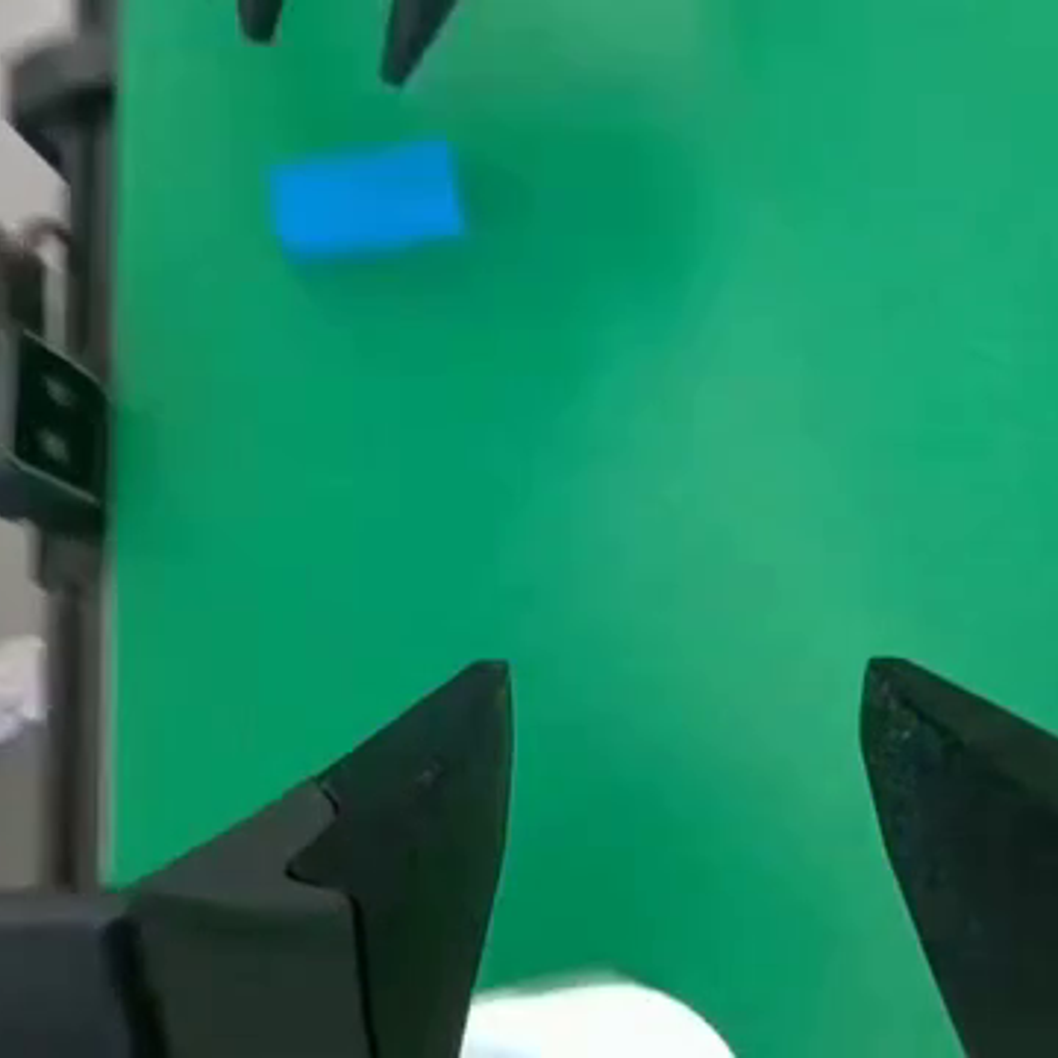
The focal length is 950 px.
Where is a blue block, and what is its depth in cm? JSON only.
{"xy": [368, 201], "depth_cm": 30.5}
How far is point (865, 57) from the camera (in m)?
0.330
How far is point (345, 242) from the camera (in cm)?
30.6
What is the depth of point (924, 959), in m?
0.246
